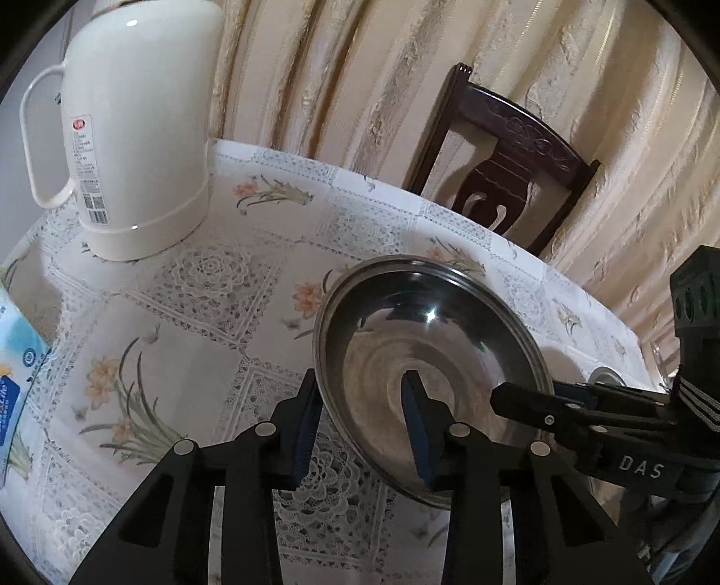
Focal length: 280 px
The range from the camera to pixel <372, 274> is 15.3 cm.
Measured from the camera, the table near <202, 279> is 16.5 cm away.
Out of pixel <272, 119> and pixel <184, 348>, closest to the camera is pixel <184, 348>.
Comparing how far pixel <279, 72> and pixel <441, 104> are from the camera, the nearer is pixel <279, 72>.
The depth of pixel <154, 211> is 14.0 cm.
